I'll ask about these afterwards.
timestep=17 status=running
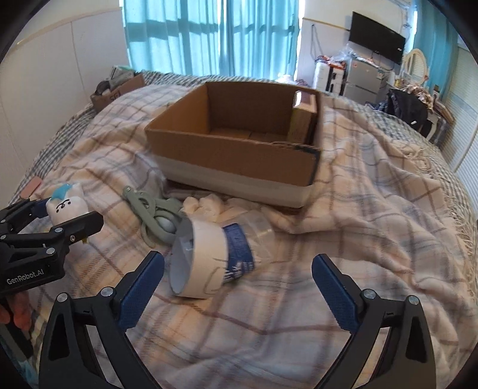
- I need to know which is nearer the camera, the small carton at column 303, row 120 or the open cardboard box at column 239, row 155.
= open cardboard box
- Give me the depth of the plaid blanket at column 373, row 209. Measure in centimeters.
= 18.9
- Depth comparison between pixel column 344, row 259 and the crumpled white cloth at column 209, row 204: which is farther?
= crumpled white cloth at column 209, row 204
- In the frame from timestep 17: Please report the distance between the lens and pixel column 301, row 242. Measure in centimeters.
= 20.3
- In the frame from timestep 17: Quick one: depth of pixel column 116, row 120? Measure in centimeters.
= 34.3
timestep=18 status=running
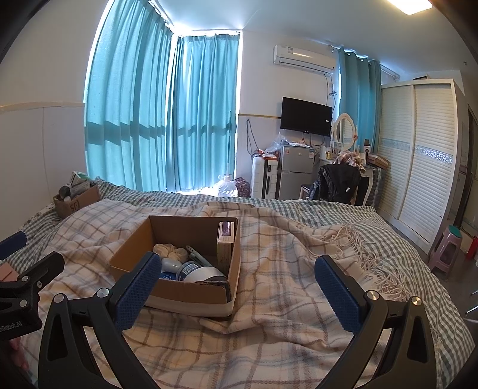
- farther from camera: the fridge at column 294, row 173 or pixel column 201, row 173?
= pixel column 201, row 173
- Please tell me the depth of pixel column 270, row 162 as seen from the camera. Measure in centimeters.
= 200.8
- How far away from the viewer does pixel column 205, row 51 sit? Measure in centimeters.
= 192.2
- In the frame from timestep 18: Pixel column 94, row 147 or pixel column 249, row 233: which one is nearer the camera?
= pixel column 249, row 233
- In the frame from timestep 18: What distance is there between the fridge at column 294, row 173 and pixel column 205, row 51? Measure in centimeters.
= 209.8
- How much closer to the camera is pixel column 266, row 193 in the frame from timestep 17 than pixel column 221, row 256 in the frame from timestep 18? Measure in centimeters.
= 11.5
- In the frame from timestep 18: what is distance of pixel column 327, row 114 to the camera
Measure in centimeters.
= 210.8
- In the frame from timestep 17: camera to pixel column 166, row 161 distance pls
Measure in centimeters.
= 23.3
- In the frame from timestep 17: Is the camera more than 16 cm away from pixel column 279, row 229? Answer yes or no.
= Yes
